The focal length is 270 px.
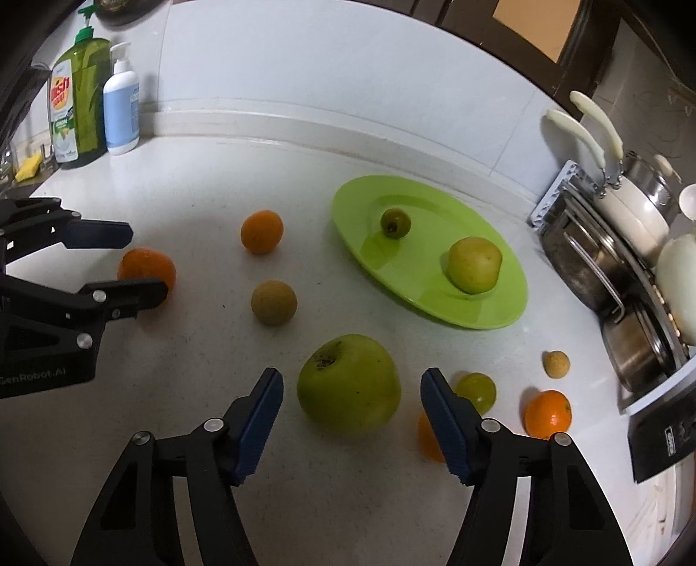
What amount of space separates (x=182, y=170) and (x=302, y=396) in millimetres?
299

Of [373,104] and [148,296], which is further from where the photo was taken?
[373,104]

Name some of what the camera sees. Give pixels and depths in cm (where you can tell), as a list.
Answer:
- small dark-green fruit (395,222): 23.2 cm
- yellow-green apple (474,264): 20.1 cm
- green bottle (78,100)
- green plate (500,309): 21.3 cm
- big green apple (349,383): 10.9 cm

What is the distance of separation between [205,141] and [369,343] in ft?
1.280

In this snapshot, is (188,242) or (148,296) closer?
(148,296)

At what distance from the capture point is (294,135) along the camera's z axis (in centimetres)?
34.3

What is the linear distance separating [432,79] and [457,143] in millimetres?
118

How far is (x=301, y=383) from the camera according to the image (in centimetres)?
11.8

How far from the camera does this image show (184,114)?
287 mm

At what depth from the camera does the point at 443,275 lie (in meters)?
0.235

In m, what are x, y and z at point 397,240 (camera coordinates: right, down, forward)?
(0.043, -0.056, 0.249)

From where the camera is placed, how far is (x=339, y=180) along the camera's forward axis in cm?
31.0

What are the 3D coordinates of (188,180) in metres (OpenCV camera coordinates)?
(-0.183, -0.133, 0.238)

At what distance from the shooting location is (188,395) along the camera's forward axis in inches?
4.72

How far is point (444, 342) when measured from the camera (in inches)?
7.63

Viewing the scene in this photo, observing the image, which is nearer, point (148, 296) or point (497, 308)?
point (148, 296)

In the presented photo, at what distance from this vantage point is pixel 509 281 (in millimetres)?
249

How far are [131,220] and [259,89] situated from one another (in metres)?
0.270
